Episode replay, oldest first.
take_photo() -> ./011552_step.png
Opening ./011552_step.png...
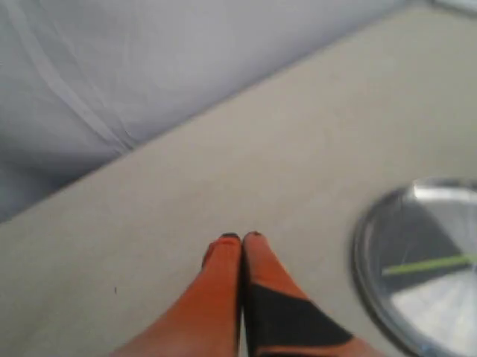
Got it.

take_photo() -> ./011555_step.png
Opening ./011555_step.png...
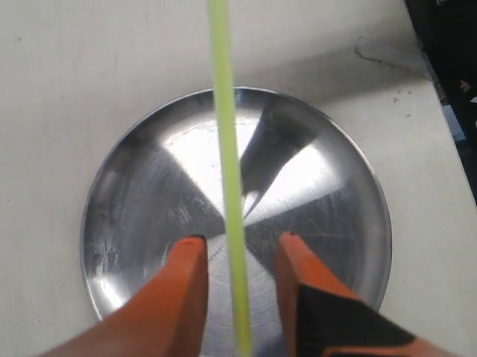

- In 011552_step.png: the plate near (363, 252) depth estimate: 447 mm
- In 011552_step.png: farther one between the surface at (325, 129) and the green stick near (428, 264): the surface at (325, 129)
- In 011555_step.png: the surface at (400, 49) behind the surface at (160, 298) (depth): 266 mm
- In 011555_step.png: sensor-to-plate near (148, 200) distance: 334 mm
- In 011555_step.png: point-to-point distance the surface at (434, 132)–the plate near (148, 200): 264 mm
